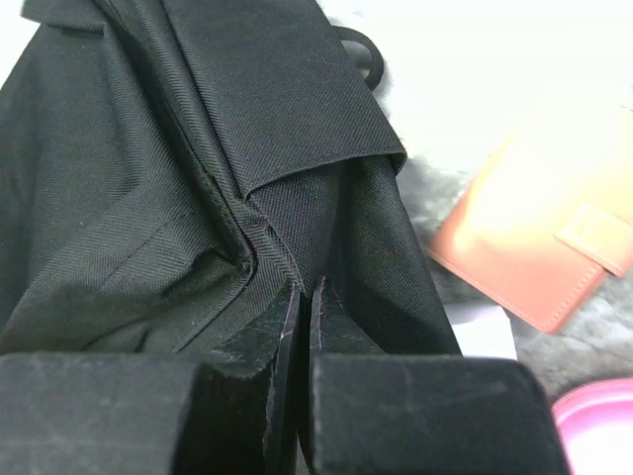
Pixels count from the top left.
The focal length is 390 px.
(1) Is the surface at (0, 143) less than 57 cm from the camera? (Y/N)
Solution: Y
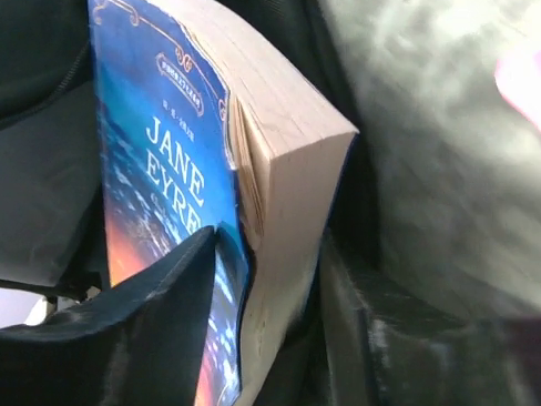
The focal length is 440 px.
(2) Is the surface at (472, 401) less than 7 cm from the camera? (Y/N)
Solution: Y
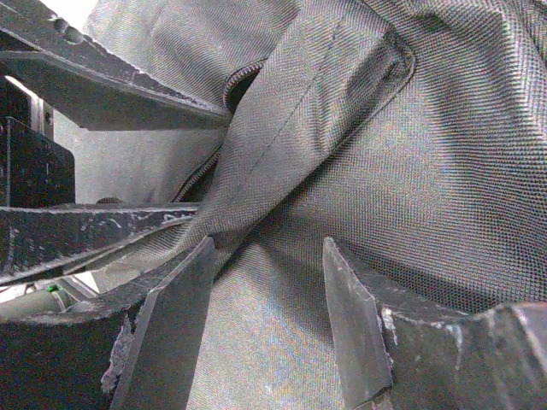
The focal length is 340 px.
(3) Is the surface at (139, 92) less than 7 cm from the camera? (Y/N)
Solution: N
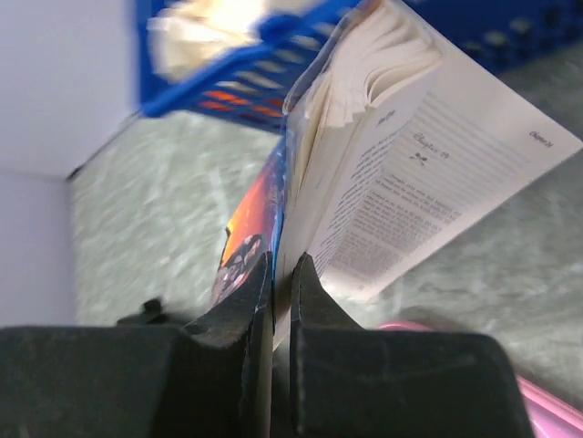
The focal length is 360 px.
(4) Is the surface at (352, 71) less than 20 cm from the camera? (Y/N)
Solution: Y
